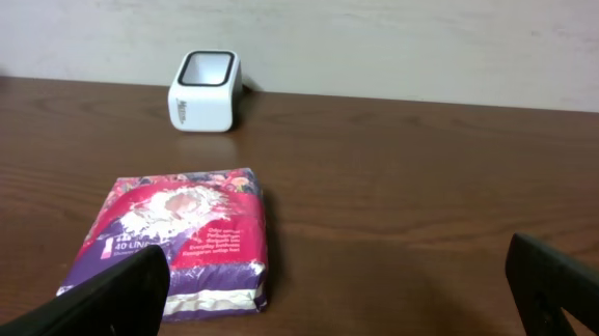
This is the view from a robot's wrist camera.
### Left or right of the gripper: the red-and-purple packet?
Left.

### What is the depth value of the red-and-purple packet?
0.254 metres.

